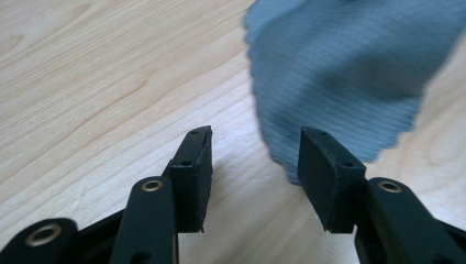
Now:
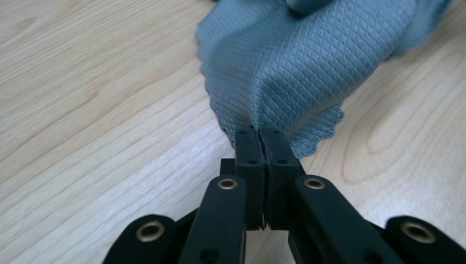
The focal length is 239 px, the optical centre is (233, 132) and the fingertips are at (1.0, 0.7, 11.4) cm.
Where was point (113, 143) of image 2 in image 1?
[162, 132]
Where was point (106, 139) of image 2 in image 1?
[155, 127]
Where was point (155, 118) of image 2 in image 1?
[203, 110]
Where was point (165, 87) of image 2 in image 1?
[213, 79]
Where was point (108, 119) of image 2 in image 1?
[157, 107]
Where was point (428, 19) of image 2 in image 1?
out of view
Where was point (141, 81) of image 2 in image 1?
[189, 72]
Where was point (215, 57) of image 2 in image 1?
[264, 41]
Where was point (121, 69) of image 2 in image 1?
[170, 58]
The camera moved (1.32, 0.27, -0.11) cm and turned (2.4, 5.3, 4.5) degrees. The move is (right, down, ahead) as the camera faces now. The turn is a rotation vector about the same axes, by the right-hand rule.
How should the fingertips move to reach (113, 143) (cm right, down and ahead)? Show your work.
Same point in image 1: (162, 132)
Lens distortion: small
Corrected for the turn = (162, 132) rotated by (-2.4, -5.3, -4.5) degrees = (138, 149)
Parallax in x = 138 − 113 = 25 px
Pixels from centre = 138 − 233 = -95 px
Depth = (focal length × move right − pixels from centre × move ahead) ÷ parallax = (239 × 1.32 − (-95) × (-0.11)) ÷ 25 = (315.48 − 10.45) ÷ 25 = 305.03 ÷ 25 = 12.2 cm
Right of the camera = (x − centre x) × depth ÷ focal length = (113 − 233) × 12.2 ÷ 239 = -6.1 cm
Down from the camera = (y − centre y) × depth ÷ focal length = (143 − 132) × 12.2 ÷ 239 = 0.6 cm
Offset = (right, down, depth) − fingertips = (-6.1, 0.6, 12.2) − (1.0, 0.7, 11.4) = (-7.1, -0.1, 0.8) cm
Is that point where the fingertips would close? no
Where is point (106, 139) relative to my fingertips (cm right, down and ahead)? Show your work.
Same point in image 1: (155, 127)
Lens distortion: small
Corrected for the turn = (155, 127) rotated by (-2.4, -5.3, -4.5) degrees = (130, 144)
Parallax in x = 130 − 106 = 24 px
Pixels from centre = 130 − 233 = -103 px
Depth = (focal length × move right − pixels from centre × move ahead) ÷ parallax = (239 × 1.32 − (-103) × (-0.11)) ÷ 24 = (315.48 − 11.33) ÷ 24 = 304.15 ÷ 24 = 12.7 cm
Right of the camera = (x − centre x) × depth ÷ focal length = (106 − 233) × 12.7 ÷ 239 = -6.7 cm
Down from the camera = (y − centre y) × depth ÷ focal length = (139 − 132) × 12.7 ÷ 239 = 0.4 cm
Offset = (right, down, depth) − fingertips = (-6.7, 0.4, 12.7) − (1.0, 0.7, 11.4) = (-7.7, -0.3, 1.3) cm
Is that point where the fingertips would close? no
